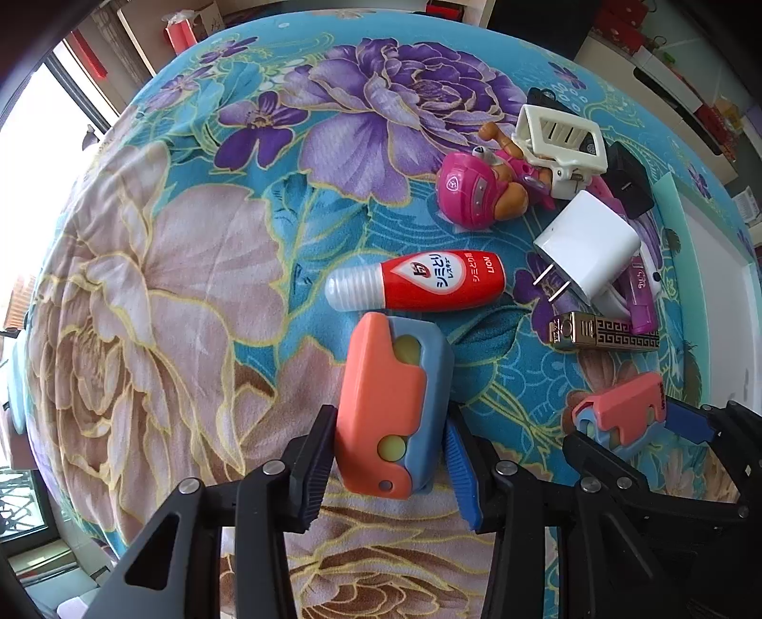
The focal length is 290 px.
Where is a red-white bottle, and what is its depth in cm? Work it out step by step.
Pixel: (446, 280)
Opposite edges: (325, 284), (505, 278)
Apparent size = √((505 − 325)² + (284 − 278)²) = 180 px
Physical size ≈ 7.5 cm
Distance = focal length × physical size / apparent size = 290 × 7.5 / 180 = 12.1 cm
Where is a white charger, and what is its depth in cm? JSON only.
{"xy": [588, 244], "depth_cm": 10.6}
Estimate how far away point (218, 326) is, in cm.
12.2
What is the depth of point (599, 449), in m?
0.095
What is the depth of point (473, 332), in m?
0.129
